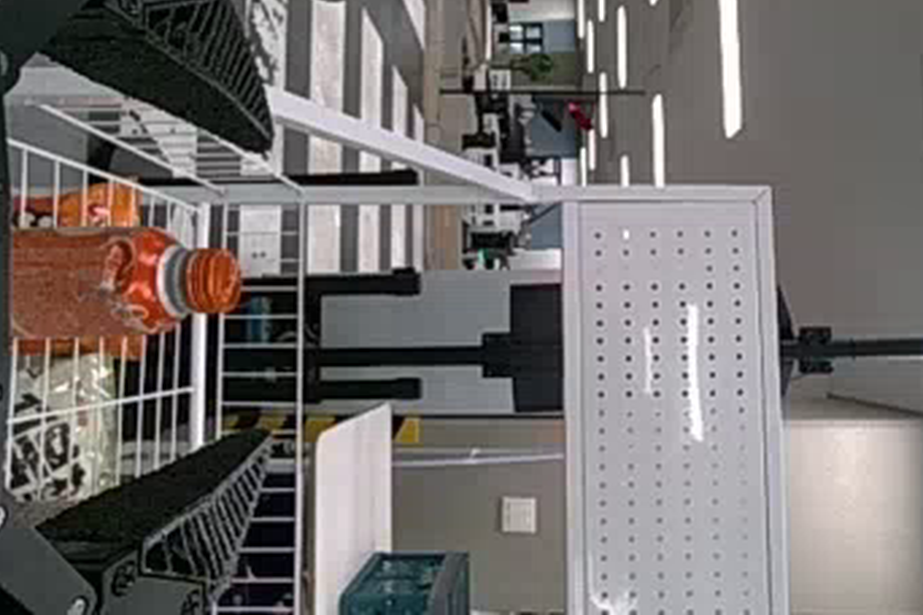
The real-world width of the ribbed orange cap located at [214, 271] is close to 30 mm.
The distance from the camera to the ribbed orange cap located at [214, 271] is 334 mm.
